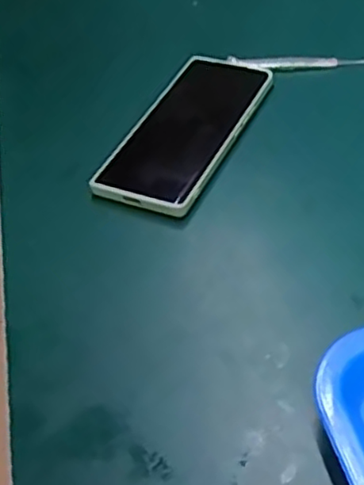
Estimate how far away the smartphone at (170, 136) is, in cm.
45.3
